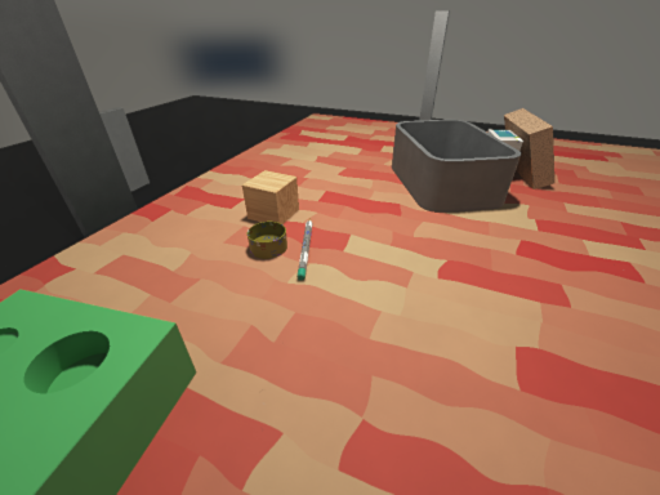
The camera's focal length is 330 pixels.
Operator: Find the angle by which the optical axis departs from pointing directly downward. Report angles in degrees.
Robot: 54
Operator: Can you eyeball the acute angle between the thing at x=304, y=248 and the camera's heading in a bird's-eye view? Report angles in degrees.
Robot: 2
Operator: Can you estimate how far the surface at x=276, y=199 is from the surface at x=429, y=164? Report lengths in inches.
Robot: 7.9
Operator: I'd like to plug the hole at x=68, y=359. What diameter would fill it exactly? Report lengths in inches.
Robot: 1.7
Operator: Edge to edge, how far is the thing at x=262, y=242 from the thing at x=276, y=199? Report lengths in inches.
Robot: 0.9
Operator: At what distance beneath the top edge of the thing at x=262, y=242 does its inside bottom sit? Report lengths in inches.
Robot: 0.7
